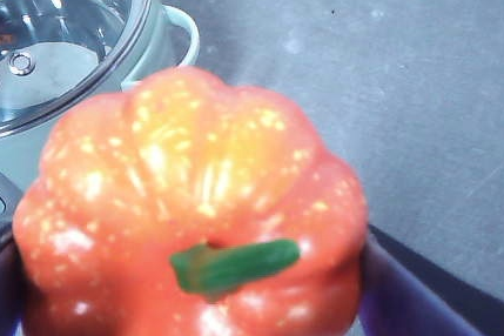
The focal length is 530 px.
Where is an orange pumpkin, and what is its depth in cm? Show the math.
Location: (187, 249)
Opposite edges: (15, 240), (364, 238)
Size in pixels = sqrt((364 - 15)**2 + (240 - 238)**2) = 349 px
Real size ~ 6.7 cm
Distance = focal length * real size / size in pixels = 530 * 6.7 / 349 = 10.2 cm
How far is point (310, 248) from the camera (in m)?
0.096
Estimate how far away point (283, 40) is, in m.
0.501
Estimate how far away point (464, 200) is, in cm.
40.4
